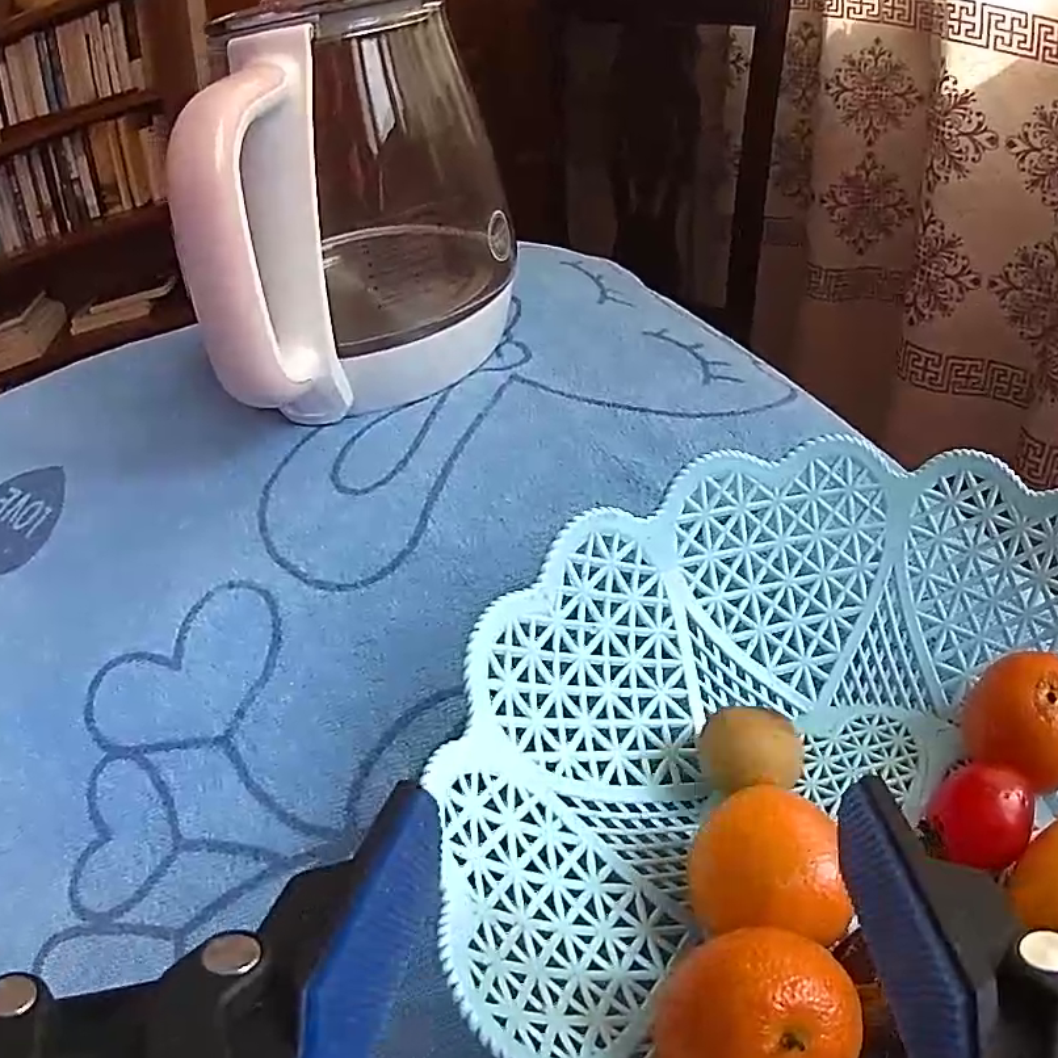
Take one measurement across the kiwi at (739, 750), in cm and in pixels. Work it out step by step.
True size ≈ 2.7 cm
Edges: (697, 756), (803, 742)
Size in pixels = √((803 − 697)² + (756 − 742)²) = 107 px
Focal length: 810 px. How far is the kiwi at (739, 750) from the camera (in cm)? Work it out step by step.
Depth = focal length × true size ÷ size in pixels = 810 × 2.7 ÷ 107 = 20.4 cm
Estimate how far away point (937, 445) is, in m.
0.897
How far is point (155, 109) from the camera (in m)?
1.240
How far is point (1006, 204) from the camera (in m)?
0.705
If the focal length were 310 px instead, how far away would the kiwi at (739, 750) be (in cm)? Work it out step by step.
Depth = focal length × true size ÷ size in pixels = 310 × 2.7 ÷ 107 = 7.8 cm
